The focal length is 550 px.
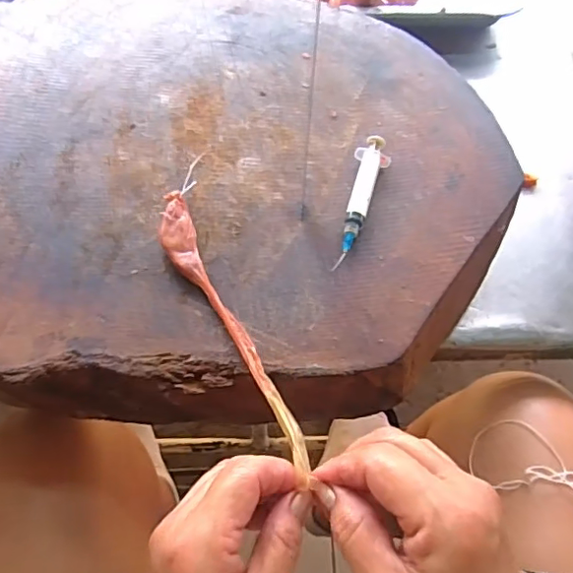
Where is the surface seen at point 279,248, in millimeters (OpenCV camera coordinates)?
(-5, -26, 371)

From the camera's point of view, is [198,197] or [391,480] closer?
[391,480]

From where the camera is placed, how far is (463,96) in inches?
17.19

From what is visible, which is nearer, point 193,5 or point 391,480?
point 391,480

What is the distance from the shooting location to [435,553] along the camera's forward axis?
0.23 m

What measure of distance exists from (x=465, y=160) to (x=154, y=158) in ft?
0.76

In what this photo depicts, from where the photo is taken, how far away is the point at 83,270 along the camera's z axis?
1.164 feet

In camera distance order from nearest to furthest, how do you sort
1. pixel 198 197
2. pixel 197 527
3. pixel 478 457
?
pixel 197 527, pixel 198 197, pixel 478 457

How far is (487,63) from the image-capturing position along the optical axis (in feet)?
1.94

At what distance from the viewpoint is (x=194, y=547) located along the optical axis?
0.795 feet

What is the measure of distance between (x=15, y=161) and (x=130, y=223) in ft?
0.34

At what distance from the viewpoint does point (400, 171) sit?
0.40 metres

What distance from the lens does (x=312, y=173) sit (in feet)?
1.31

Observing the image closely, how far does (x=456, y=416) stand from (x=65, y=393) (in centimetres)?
34.2

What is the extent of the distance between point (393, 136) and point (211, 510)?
29.4 centimetres

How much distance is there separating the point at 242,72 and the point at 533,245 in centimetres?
29.3

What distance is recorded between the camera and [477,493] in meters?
0.25

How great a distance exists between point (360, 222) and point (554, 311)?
20.4 cm

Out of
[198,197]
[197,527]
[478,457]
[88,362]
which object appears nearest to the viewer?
[197,527]

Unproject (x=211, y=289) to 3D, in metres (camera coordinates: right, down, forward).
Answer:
(-0.048, 0.002, 0.348)

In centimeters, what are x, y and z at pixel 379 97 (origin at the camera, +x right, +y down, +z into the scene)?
(7.4, -15.0, 43.4)

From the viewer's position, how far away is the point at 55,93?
0.42 m
